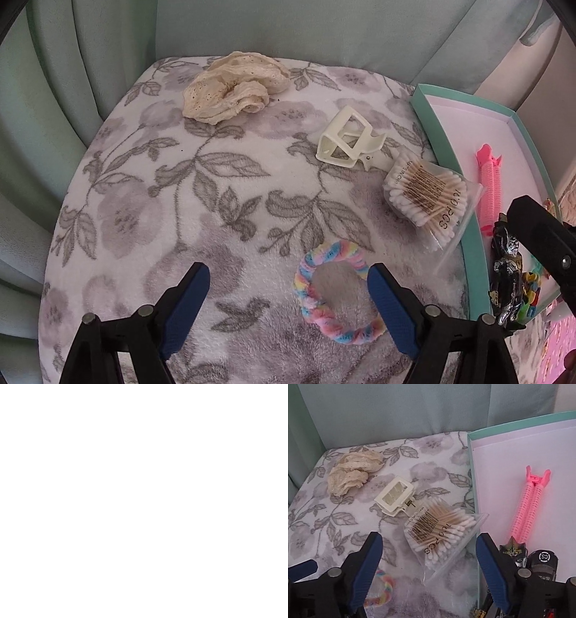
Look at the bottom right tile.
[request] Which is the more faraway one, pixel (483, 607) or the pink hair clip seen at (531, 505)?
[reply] the pink hair clip seen at (531, 505)
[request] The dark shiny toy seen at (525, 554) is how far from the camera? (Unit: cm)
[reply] approximately 13.8 cm
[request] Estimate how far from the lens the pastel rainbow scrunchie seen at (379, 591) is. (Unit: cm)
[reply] approximately 19.6 cm
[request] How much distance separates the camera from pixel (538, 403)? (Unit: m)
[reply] approximately 0.261 m
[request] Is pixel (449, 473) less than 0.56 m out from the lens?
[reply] yes
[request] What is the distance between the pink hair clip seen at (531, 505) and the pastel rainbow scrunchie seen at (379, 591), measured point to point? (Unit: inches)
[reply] approximately 7.6 in
